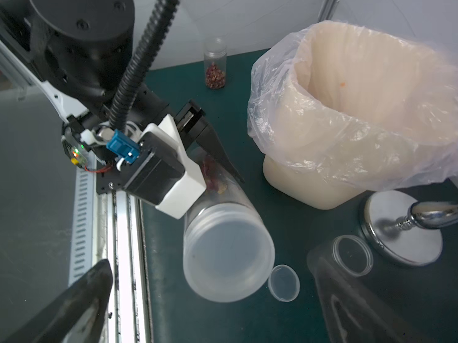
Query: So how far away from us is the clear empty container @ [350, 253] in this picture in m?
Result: 0.32 metres
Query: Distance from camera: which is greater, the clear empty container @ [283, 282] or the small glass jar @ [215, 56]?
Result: the small glass jar
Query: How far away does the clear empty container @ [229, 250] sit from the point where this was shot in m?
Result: 0.12 metres
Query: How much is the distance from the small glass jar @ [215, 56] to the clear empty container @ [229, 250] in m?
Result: 0.54 metres
